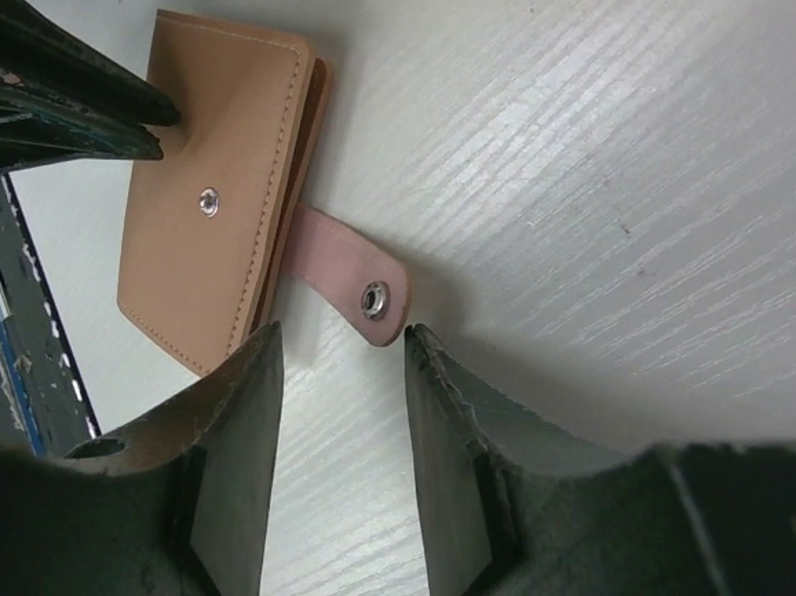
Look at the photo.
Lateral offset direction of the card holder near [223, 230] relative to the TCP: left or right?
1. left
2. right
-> 1. left
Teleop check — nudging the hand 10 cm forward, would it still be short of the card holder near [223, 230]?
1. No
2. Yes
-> 1. No
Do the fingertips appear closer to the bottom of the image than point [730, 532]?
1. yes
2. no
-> 2. no
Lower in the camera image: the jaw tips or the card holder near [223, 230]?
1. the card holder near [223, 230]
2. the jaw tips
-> 2. the jaw tips
